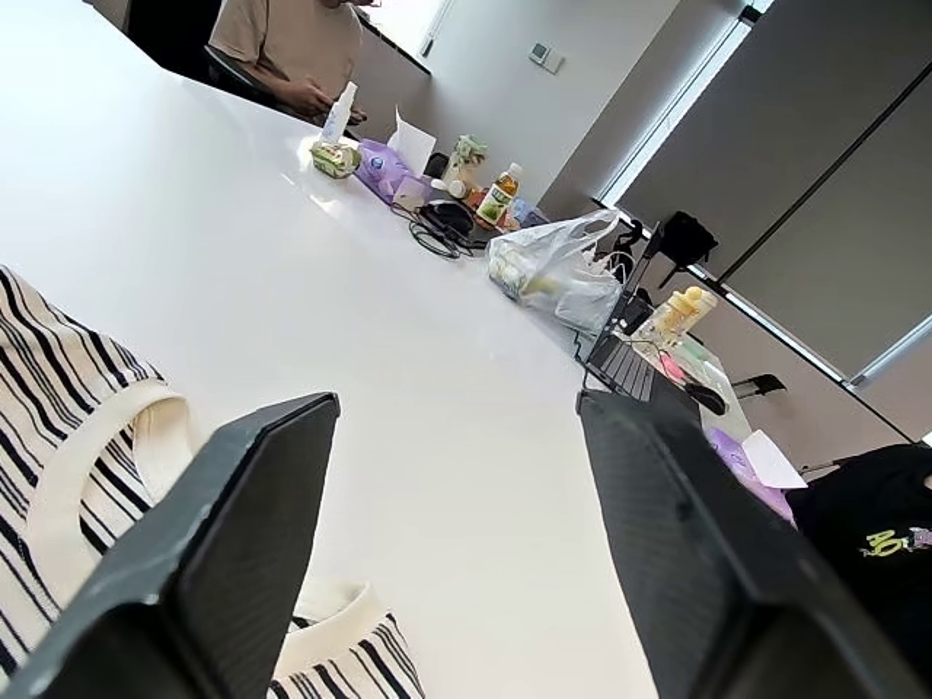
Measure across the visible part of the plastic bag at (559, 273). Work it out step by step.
Physical span ~ 20.7 cm
Edge pixels: (490, 275), (609, 272)
Span in pixels = sqrt((609 - 490)**2 + (275 - 272)**2) = 119 px
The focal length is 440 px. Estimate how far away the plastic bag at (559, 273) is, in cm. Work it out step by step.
Depth = focal length * physical span / span in pixels = 440 * 20.7 / 119 = 76.5 cm
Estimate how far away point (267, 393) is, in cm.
29.1
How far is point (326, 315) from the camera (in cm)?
40.0
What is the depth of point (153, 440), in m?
0.21
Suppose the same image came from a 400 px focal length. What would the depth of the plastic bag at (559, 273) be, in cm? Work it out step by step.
Depth = focal length * physical span / span in pixels = 400 * 20.7 / 119 = 69.6 cm
